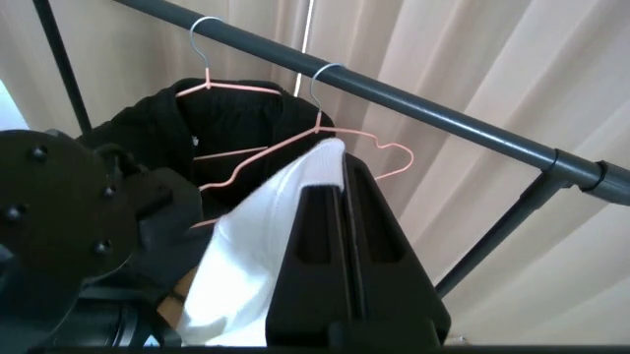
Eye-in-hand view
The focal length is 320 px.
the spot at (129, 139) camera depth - 43.8cm
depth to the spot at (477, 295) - 108.2cm
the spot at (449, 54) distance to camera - 69.4cm
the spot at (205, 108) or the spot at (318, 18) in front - the spot at (205, 108)
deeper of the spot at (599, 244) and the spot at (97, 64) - the spot at (97, 64)
